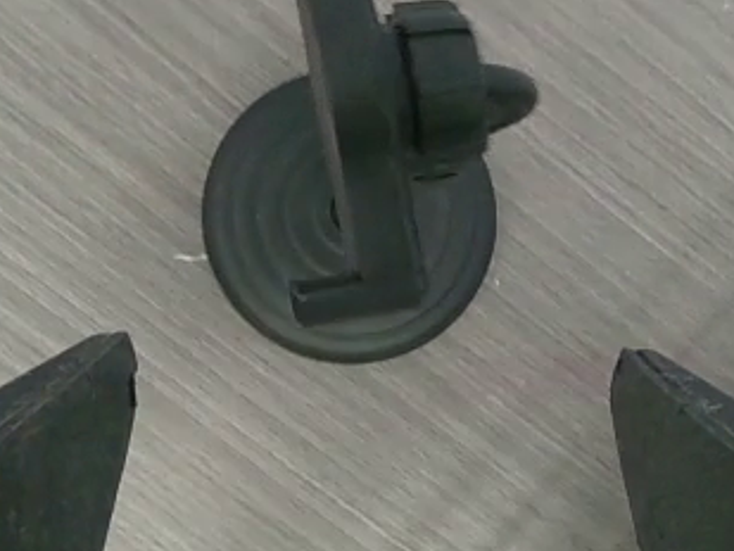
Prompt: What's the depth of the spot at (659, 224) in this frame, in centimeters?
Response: 38.0 cm

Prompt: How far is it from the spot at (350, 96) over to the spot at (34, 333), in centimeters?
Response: 23.2 cm

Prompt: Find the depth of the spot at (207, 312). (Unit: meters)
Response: 0.351 m

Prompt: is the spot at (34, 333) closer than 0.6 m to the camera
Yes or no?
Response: yes

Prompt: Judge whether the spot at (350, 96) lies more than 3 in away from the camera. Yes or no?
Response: yes

